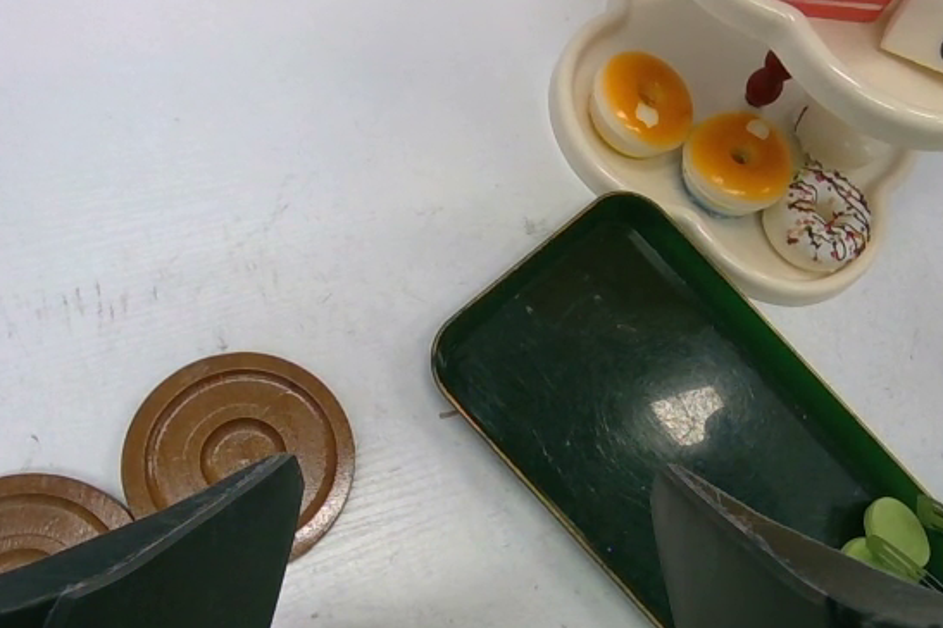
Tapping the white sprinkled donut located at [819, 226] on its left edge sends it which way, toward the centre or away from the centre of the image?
away from the centre

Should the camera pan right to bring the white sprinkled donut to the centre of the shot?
yes

